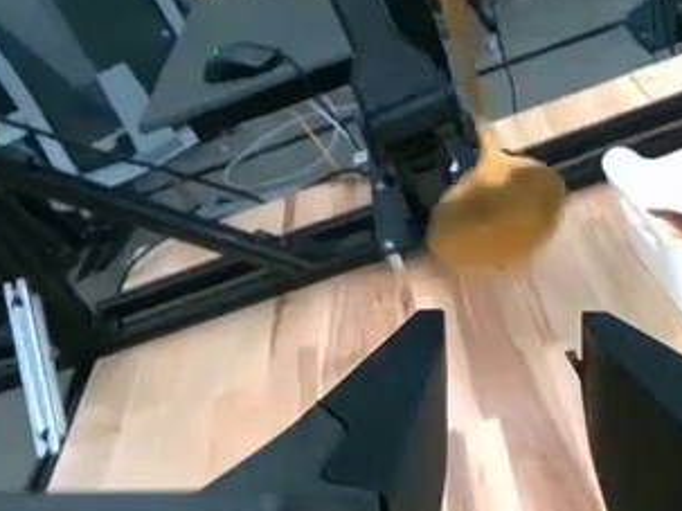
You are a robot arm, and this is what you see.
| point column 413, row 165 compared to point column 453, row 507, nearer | Point column 453, row 507. |
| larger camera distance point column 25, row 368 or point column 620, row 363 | Point column 25, row 368. |
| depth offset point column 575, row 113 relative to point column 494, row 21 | -247cm. |
